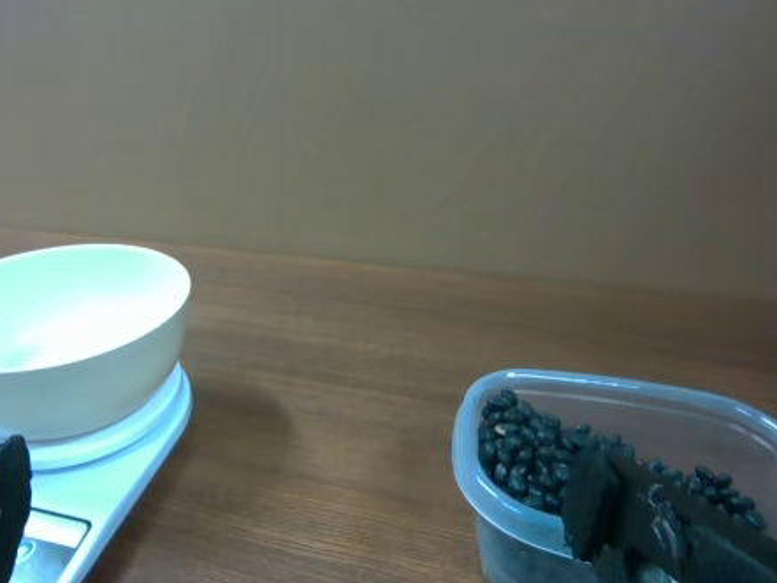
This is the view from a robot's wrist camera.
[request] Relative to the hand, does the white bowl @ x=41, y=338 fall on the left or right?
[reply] left
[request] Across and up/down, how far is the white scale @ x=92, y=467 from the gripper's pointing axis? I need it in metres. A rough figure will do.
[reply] left 0.12 metres, down 0.17 metres
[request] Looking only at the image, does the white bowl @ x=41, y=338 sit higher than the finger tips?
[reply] yes
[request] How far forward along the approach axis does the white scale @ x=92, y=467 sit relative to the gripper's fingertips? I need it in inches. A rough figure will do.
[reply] 7 inches
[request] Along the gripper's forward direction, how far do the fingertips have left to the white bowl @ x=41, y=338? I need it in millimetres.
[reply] 272 millimetres
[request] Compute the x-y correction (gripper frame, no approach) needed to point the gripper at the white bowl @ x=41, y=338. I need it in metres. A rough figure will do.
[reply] left 0.19 metres, down 0.14 metres
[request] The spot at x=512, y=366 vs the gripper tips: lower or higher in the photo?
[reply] higher
